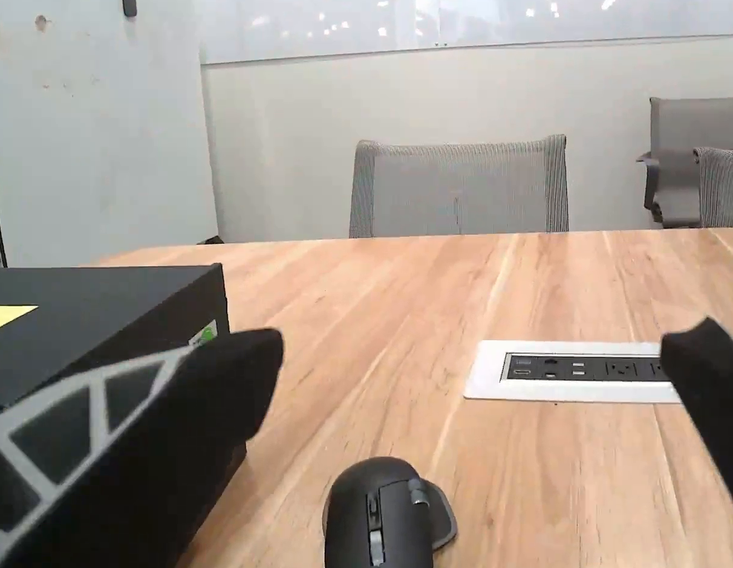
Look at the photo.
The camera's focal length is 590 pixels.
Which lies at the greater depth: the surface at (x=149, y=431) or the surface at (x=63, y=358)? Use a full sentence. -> Between the surface at (x=63, y=358) and the surface at (x=149, y=431), the one that lies farther from the camera is the surface at (x=63, y=358).
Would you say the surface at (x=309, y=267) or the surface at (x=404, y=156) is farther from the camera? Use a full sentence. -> Of the two, the surface at (x=309, y=267) and the surface at (x=404, y=156), the farther is the surface at (x=404, y=156).
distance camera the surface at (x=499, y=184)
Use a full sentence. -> The picture puts the surface at (x=499, y=184) at a depth of 113 centimetres.
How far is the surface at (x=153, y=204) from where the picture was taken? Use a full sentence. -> The distance between the lens and the surface at (x=153, y=204) is 273 centimetres.
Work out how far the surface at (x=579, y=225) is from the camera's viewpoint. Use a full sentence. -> Relative to the camera, the surface at (x=579, y=225) sits at a depth of 269 centimetres.
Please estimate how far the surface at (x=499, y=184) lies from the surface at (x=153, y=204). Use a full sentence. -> Going straight from the surface at (x=499, y=184) to the surface at (x=153, y=204) covers 202 centimetres.
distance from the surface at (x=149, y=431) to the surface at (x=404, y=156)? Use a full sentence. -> Measured point to point, the surface at (x=149, y=431) and the surface at (x=404, y=156) are 116 centimetres apart.
